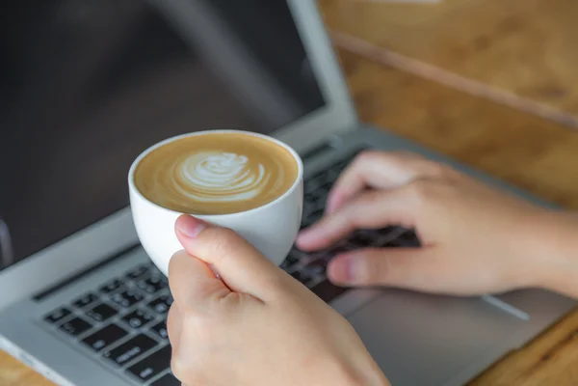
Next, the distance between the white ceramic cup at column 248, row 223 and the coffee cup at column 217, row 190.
4.3cm

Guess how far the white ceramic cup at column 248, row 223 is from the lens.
61.3cm

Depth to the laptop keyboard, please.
73.0cm

